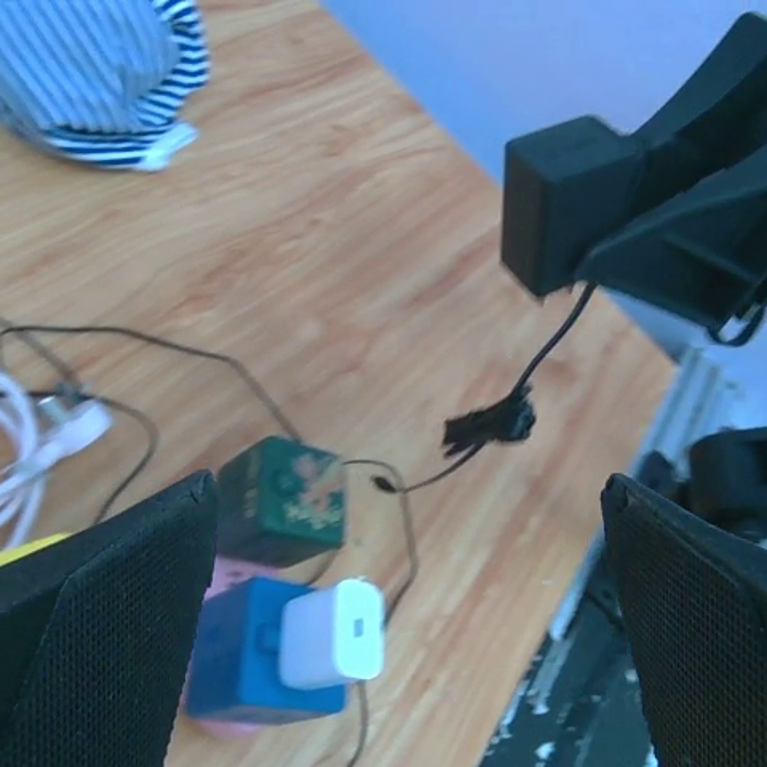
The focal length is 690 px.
how much do we shift the wrist sideways to center the fingers on the white charger at (333, 646)
Round it.
Left 3 cm.
